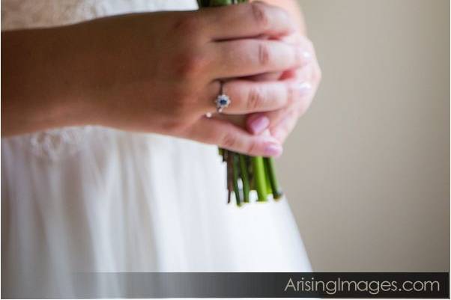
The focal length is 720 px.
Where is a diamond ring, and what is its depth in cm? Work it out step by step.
Position in the image: (222, 100)
Endpoints: (220, 112), (222, 82)
Apparent size = √((222 - 220)² + (112 - 82)²) = 30 px
True size ≈ 1.9 cm
Distance from the camera = focal length · true size / apparent size = 720 · 1.9 / 30 = 45.6 cm
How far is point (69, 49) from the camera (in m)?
0.44
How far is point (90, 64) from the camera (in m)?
0.44
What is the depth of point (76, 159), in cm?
50.4
